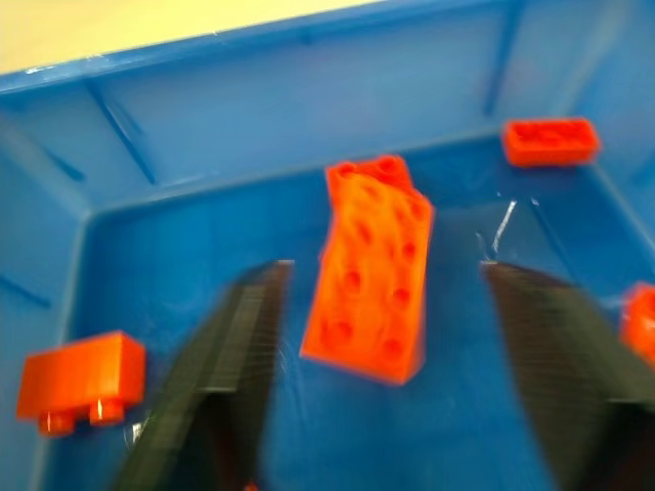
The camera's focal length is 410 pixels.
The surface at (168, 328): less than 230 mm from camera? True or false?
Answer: True
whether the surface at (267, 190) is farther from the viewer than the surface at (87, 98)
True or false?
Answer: True
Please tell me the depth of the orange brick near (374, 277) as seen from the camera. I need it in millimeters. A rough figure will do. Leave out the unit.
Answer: 133
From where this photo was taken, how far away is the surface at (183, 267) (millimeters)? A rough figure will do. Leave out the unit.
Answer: 170
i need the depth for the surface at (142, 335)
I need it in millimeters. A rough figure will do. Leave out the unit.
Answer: 157
